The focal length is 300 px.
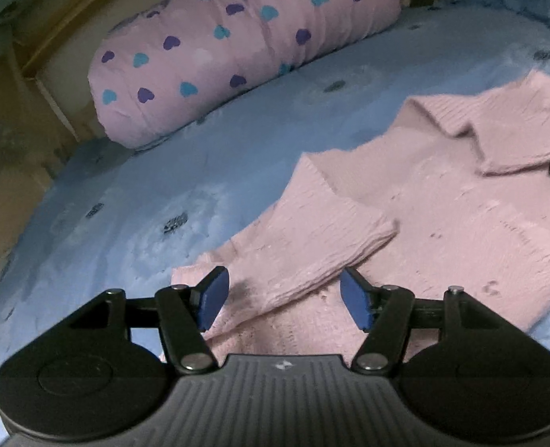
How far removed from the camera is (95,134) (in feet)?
4.244

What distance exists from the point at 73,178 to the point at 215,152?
913mm

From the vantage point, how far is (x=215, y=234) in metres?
0.314

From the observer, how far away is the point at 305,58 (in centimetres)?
64.2

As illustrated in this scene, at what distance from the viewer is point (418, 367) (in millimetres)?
56

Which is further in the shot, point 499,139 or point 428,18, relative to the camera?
point 428,18

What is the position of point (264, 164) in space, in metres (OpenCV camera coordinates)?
(-0.014, -0.076, 0.382)

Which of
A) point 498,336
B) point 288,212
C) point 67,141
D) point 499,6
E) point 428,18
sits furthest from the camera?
point 67,141

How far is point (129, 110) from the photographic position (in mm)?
645

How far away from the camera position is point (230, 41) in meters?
0.578

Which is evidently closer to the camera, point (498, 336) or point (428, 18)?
point (498, 336)

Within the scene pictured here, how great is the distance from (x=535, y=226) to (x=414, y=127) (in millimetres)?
171

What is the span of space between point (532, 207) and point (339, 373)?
167mm

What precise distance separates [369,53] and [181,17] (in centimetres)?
45.7

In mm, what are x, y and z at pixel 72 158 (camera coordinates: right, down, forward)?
(-995, -300, 1185)

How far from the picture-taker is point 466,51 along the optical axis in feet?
1.197

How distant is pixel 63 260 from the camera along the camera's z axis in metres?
0.503

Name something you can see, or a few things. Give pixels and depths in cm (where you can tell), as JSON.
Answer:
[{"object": "blue bedsheet", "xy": [166, 177], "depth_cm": 52.6}, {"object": "heart-print bolster", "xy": [238, 41], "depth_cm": 57.9}, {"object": "pink sweater", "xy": [445, 209]}]
